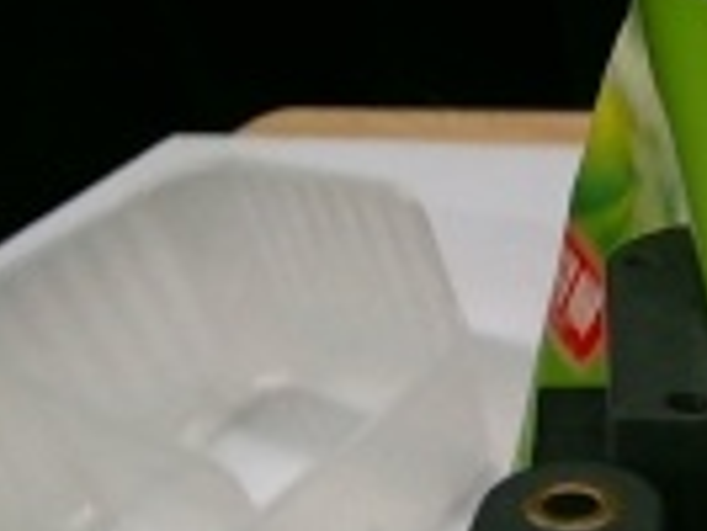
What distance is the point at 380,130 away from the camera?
67.5 centimetres

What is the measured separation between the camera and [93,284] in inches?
16.56

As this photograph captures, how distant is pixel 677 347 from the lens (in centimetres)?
8.8

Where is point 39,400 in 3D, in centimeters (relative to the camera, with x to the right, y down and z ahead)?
(-9.9, 4.5, 40.6)

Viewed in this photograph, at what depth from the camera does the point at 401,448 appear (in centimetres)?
32.9

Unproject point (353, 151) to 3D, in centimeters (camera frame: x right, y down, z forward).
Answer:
(0.2, -6.1, 63.8)

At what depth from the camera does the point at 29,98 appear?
132.3cm

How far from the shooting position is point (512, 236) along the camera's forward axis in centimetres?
48.9

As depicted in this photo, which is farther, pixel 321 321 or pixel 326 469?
pixel 321 321

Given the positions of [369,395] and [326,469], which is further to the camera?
[369,395]

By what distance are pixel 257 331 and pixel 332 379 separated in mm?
34

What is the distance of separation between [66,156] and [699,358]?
132.5cm

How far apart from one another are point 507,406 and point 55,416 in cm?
14.8

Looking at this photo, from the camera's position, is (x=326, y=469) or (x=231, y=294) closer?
(x=326, y=469)

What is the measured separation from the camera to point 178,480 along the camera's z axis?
0.417 metres

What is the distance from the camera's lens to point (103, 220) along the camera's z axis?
0.422 metres

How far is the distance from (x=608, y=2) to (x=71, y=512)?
1.311 m

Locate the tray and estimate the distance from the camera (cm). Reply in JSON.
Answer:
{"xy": [23, 464], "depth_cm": 40.3}
